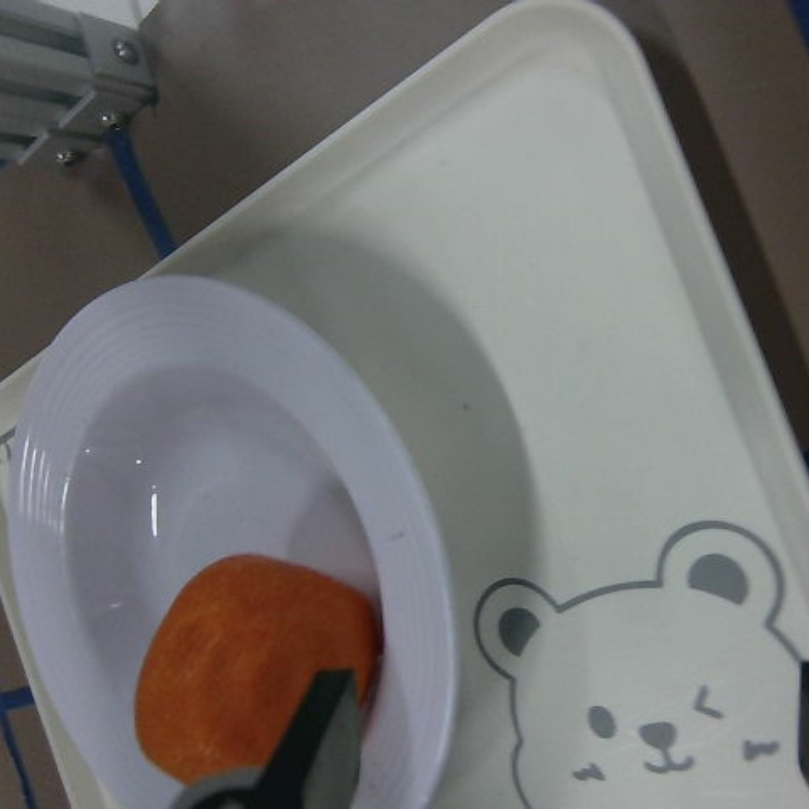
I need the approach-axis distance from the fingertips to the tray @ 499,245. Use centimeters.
Approx. 8.9 centimeters.

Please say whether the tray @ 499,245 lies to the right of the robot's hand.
No.

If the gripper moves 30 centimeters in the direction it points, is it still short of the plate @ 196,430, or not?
No.

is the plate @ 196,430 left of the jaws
Yes.

